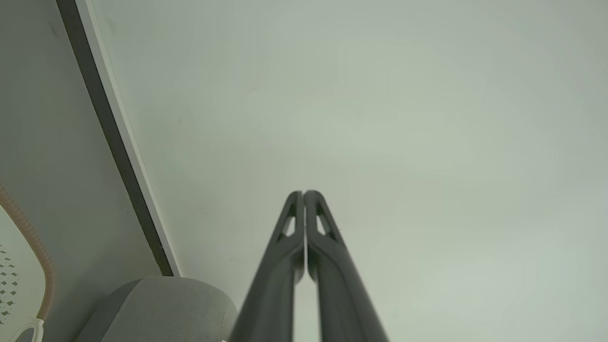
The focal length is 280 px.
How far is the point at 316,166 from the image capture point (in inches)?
27.88

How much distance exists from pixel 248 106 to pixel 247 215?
1.057ft

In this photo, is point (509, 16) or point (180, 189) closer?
point (509, 16)

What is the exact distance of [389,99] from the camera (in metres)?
0.620

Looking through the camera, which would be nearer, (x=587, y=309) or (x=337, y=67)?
(x=337, y=67)

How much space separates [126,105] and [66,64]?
0.134 metres

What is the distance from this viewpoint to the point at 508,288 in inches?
36.51

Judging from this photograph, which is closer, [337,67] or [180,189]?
[337,67]

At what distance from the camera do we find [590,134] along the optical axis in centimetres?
63.5

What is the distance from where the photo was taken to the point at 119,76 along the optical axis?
600mm

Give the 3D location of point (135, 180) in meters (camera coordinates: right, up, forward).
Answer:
(-0.453, -0.024, 0.729)

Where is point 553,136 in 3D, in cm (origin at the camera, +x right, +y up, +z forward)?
(58.6, 8.2, 64.5)

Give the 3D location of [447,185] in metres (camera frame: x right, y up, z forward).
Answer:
(0.376, -0.039, 0.728)

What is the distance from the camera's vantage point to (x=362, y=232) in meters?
0.820

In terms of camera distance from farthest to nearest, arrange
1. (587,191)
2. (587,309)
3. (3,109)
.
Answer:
(587,309)
(587,191)
(3,109)

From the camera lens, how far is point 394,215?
0.784 metres

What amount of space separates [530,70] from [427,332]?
98.8 centimetres

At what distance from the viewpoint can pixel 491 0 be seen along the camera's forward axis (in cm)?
51.9

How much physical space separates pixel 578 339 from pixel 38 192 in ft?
6.099

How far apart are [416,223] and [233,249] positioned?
22.00 inches

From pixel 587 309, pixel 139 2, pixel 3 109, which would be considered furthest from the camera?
pixel 587 309

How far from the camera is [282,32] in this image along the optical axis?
21.82 inches

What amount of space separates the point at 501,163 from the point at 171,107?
806 millimetres
